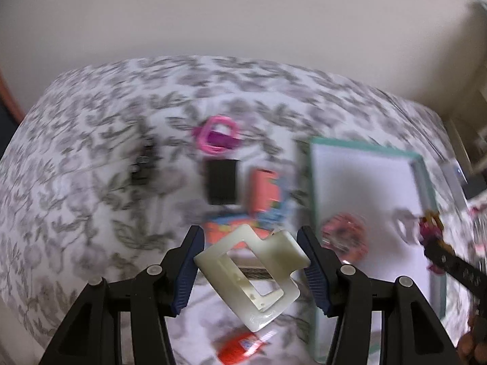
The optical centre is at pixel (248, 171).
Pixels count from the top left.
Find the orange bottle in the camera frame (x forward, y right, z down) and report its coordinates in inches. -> (6.6, -0.4, 7.2)
